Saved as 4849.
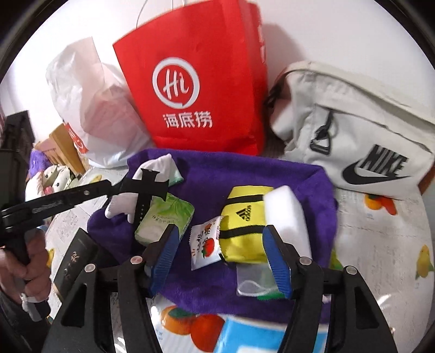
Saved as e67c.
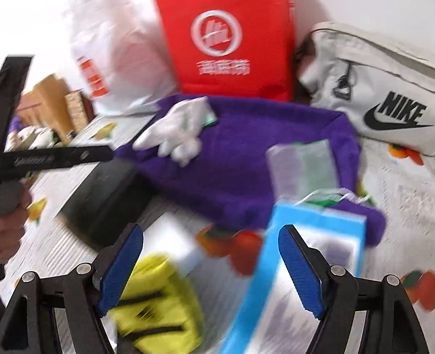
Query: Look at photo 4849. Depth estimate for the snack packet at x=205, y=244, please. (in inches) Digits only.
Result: 7.1
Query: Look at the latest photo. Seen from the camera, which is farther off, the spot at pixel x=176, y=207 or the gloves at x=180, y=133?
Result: gloves at x=180, y=133
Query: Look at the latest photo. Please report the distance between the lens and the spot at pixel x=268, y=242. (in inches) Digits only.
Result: 6.4
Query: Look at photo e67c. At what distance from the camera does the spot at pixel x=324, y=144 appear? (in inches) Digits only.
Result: 10.5
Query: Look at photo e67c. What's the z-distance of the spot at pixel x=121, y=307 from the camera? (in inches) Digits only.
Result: 5.1
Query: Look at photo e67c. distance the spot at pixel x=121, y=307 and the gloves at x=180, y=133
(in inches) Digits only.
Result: 9.9
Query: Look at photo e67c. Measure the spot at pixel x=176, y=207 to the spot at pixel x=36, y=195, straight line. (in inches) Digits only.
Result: 13.9
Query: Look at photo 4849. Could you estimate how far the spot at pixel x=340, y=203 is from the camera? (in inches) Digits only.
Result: 8.4
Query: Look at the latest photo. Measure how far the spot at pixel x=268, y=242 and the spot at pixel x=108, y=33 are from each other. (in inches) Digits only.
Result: 16.5
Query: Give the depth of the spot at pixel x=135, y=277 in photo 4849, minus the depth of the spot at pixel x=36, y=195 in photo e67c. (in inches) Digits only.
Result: -10.9
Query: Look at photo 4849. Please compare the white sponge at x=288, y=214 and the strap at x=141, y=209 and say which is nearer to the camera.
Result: white sponge
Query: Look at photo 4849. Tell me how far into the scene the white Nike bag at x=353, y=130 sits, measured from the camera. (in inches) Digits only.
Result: 6.3
